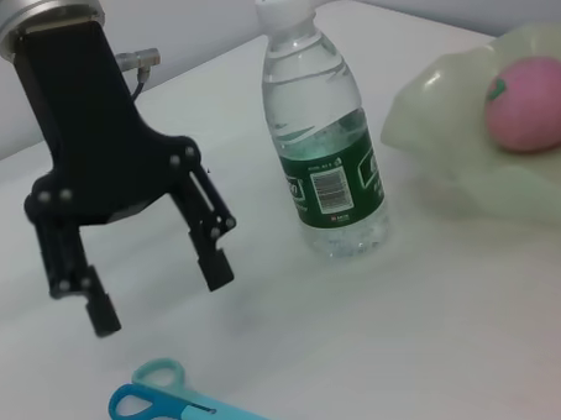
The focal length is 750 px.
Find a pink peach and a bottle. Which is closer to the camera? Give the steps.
Pink peach: pixel (531, 103), depth ≈ 50.0 cm
Bottle: pixel (319, 132), depth ≈ 45.1 cm
Compare the depths: 45.1 < 50.0
Answer: bottle
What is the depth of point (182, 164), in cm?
38.5
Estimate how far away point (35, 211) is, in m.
0.358
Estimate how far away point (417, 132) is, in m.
0.529
